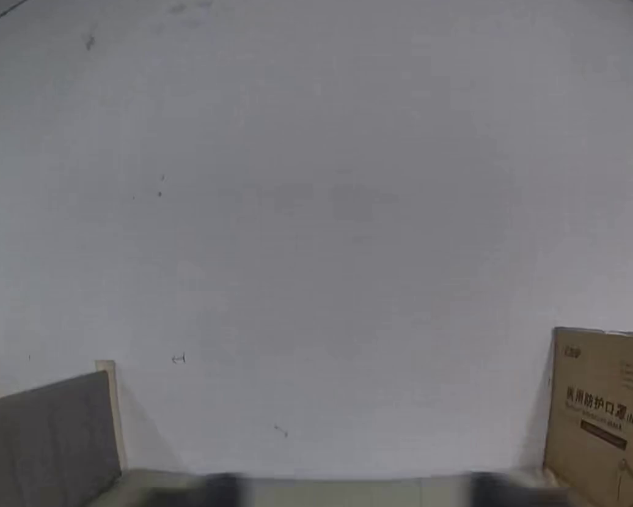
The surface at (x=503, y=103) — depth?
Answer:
1.124 m
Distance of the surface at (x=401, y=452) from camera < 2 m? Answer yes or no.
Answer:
yes
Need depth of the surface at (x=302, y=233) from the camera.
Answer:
1.083 m
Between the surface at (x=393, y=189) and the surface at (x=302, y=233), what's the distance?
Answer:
0.321 m
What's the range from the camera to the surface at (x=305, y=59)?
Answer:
1.192 m
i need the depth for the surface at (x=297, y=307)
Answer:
1.046 m
